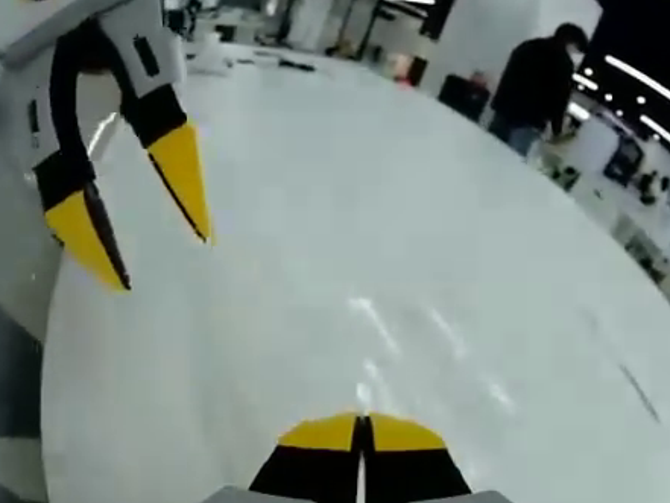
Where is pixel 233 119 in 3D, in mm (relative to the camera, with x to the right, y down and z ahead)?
(-171, -218, 484)

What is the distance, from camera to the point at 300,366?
204 millimetres

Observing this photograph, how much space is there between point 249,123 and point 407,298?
0.38m

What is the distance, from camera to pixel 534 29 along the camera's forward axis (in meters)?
1.68

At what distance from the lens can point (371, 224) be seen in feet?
1.17

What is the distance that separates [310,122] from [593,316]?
580 millimetres

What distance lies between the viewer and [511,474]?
16.7cm

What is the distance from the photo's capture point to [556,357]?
0.892 feet

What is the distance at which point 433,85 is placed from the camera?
2580mm

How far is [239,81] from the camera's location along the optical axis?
681 mm

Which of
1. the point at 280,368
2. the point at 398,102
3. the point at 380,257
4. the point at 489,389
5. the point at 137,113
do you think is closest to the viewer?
the point at 137,113

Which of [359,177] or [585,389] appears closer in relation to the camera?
[585,389]

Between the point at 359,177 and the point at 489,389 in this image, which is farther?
the point at 359,177

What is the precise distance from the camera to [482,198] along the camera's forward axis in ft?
1.74

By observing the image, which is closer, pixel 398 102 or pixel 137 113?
pixel 137 113

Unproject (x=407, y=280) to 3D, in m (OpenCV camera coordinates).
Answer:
(0.069, 0.028, 0.301)

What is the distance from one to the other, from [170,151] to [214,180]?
0.23 meters

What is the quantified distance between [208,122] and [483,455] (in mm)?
542

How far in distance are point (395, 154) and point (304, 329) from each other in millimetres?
425

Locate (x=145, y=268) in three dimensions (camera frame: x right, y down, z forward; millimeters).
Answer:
(-151, 13, 224)

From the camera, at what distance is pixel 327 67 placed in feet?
3.82

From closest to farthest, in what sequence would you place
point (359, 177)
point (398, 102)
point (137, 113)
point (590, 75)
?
point (137, 113) → point (359, 177) → point (398, 102) → point (590, 75)

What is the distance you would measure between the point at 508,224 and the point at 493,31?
2509mm
